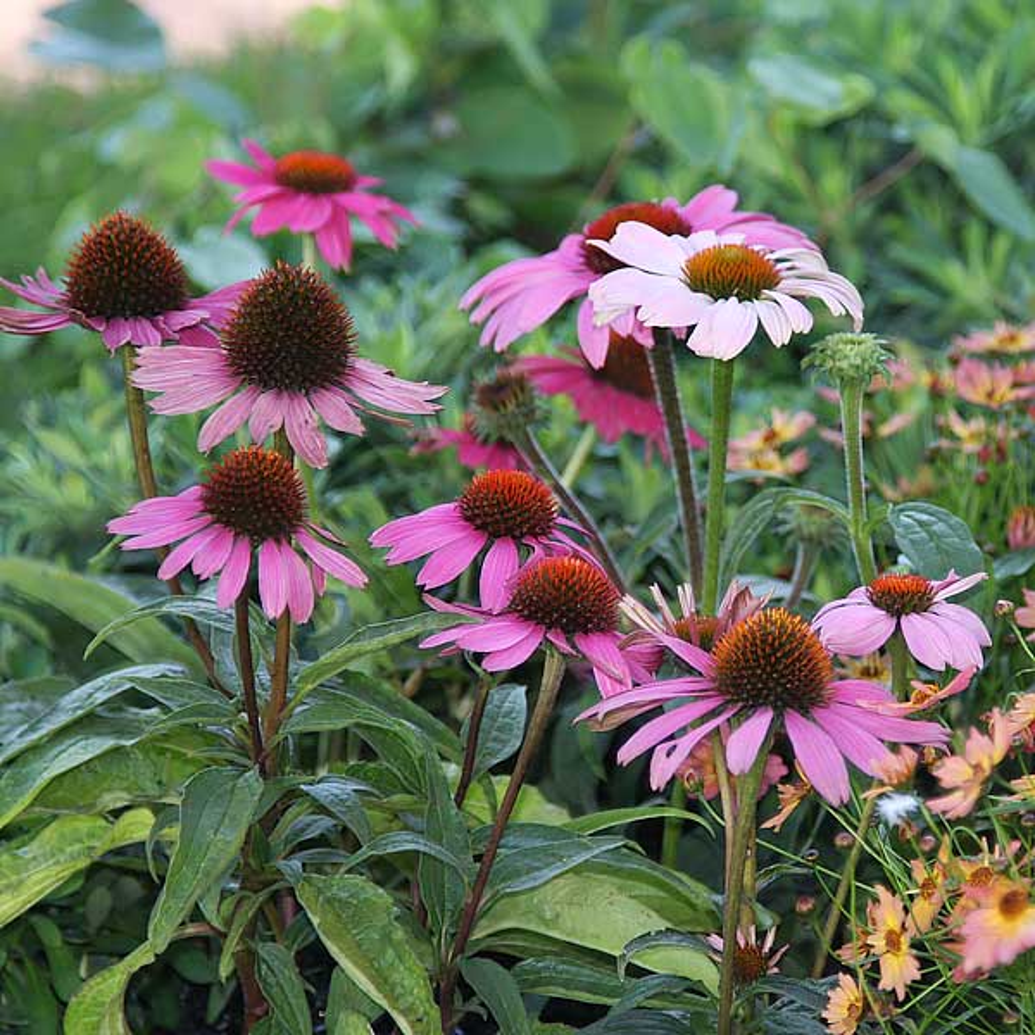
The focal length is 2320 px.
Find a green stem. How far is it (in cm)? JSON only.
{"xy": [497, 830], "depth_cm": 63.8}
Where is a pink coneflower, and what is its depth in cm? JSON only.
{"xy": [766, 701], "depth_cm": 58.9}
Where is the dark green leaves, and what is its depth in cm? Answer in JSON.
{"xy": [204, 844], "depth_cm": 61.5}
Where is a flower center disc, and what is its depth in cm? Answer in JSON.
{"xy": [290, 332], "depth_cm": 64.4}
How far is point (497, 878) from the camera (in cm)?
65.6
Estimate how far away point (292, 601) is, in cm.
61.3
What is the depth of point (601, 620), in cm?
61.9
